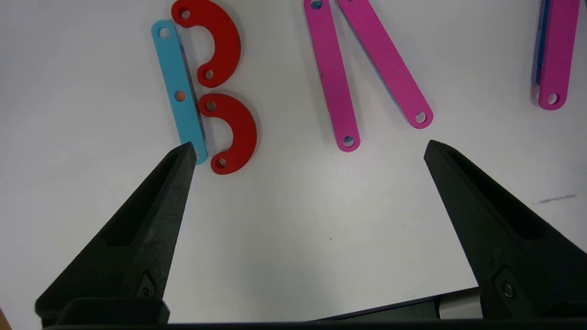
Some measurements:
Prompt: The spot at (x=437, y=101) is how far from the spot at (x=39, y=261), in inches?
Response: 16.3 in

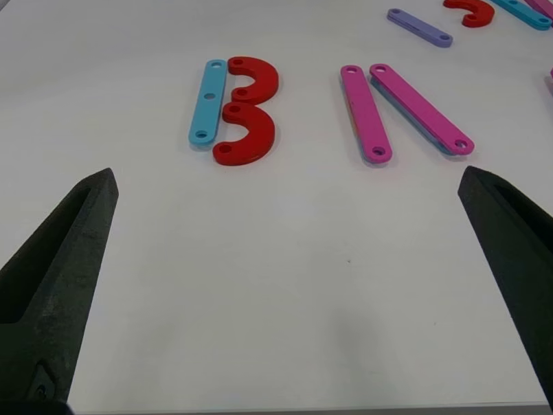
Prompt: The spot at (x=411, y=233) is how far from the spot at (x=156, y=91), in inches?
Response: 9.9 in

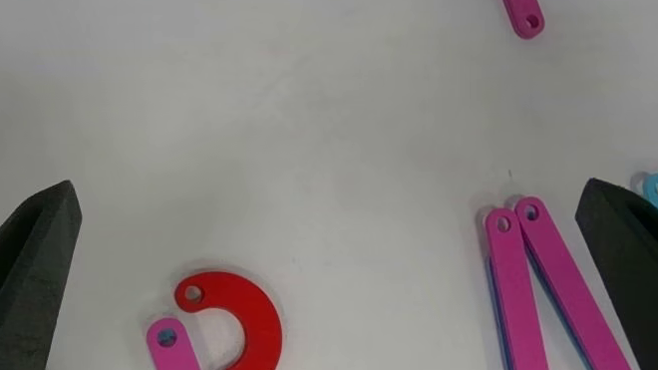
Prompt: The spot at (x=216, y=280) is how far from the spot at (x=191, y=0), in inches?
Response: 6.3 in

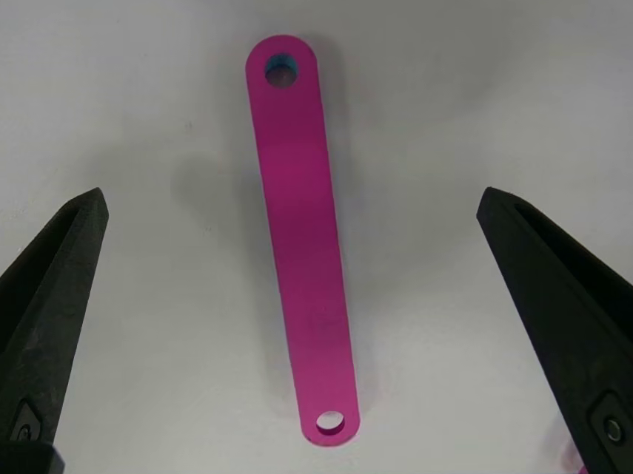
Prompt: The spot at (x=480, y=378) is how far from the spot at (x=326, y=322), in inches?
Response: 2.6 in

